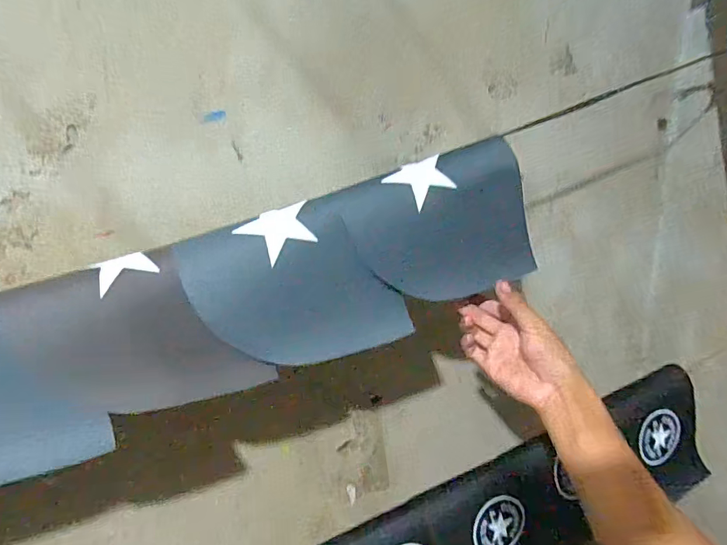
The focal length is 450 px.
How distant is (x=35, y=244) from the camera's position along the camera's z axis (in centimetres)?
47.9

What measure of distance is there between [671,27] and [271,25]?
0.67m

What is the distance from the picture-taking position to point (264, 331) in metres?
0.42

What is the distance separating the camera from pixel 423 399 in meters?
0.77

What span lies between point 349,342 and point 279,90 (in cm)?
32.5

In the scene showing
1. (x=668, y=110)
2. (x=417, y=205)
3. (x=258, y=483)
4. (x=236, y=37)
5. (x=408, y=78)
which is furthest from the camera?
(x=668, y=110)

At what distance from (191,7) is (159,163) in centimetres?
17.0

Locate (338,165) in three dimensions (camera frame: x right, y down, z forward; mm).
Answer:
(-35, -143, 595)

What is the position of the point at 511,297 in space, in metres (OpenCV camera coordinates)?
(0.147, 0.026, 0.453)

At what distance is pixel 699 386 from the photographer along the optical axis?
0.85m

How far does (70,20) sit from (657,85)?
0.86 meters

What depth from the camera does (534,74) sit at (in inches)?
26.62

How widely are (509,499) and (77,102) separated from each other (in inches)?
25.78

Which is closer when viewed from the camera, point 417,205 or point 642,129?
point 417,205

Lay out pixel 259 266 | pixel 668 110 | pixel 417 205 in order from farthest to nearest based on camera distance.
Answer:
1. pixel 668 110
2. pixel 417 205
3. pixel 259 266

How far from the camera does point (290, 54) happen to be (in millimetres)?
543

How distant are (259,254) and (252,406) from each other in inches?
13.89

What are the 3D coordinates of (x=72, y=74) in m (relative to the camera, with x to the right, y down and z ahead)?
(-0.298, -0.201, 0.442)

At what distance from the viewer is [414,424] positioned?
0.77 m

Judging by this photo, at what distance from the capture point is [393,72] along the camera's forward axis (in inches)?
23.26

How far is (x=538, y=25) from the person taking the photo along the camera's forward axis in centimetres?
65.8

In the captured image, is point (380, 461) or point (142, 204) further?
point (380, 461)

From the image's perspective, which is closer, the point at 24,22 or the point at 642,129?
the point at 24,22
